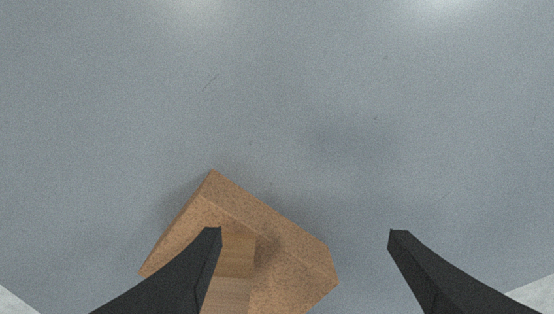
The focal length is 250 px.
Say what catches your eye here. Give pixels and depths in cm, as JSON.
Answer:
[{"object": "box", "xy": [279, 246], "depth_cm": 15.5}, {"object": "cube", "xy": [231, 276], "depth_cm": 12.1}]

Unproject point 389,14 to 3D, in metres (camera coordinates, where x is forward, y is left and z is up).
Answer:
(0.146, -0.066, 0.084)

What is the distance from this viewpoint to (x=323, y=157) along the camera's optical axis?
17.6 centimetres

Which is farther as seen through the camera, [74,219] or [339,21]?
[74,219]

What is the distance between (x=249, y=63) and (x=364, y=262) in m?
0.18

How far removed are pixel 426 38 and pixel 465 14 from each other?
0.02 m

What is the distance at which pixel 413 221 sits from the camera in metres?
0.20

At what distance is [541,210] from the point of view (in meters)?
0.20

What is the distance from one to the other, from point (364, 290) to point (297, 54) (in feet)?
0.68

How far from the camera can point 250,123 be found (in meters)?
0.17

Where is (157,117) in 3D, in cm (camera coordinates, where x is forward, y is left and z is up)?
(16.3, 7.8, 2.6)

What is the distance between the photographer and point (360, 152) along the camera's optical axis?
0.18m

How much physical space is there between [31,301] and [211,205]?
8.38 inches

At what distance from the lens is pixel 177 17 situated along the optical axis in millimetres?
144

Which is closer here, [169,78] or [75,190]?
[169,78]

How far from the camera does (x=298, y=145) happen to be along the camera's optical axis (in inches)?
6.80

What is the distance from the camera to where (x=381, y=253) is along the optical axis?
0.21m

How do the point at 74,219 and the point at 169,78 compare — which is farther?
the point at 74,219
